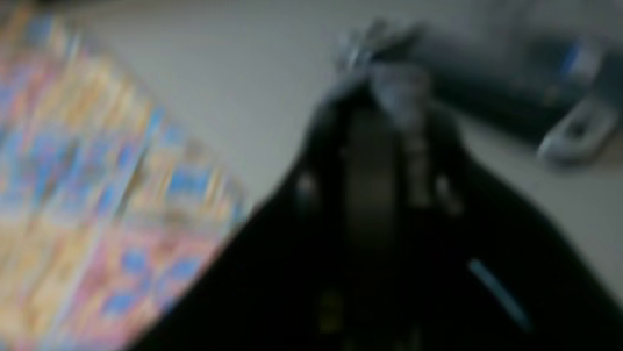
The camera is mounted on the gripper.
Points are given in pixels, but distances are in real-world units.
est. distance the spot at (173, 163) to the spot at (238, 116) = 71 mm.
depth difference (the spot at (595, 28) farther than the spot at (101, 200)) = 189 mm.
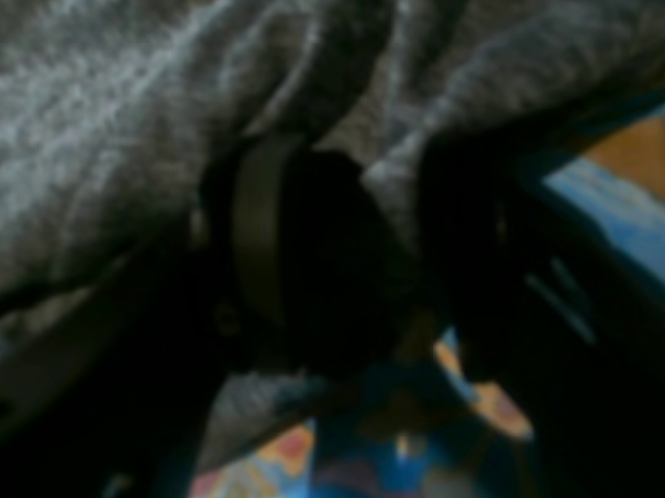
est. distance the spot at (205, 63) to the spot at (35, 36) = 62 mm.
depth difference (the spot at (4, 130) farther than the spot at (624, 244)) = 47 mm.
